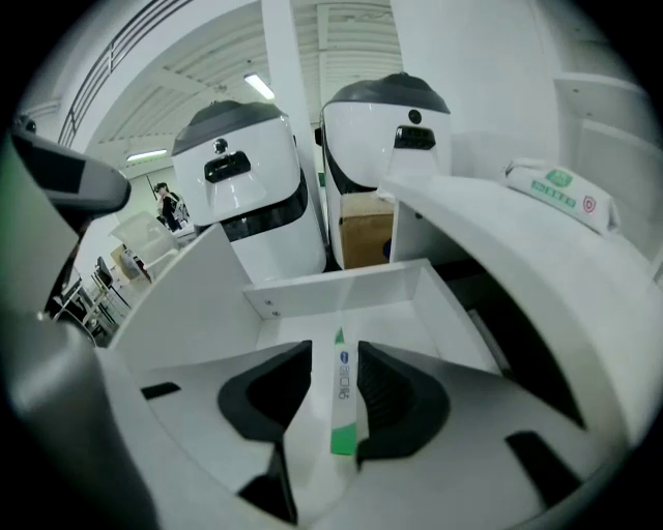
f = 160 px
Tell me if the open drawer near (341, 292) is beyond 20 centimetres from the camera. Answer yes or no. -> yes
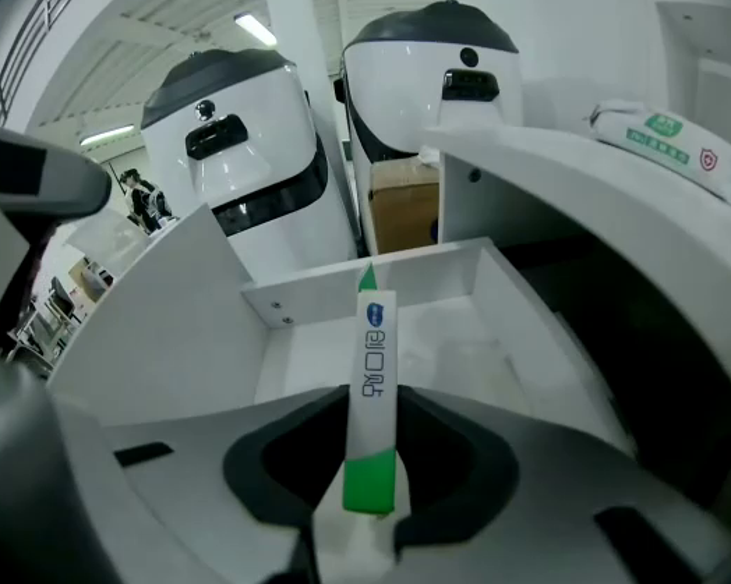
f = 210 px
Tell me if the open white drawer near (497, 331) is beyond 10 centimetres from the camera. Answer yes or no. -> yes
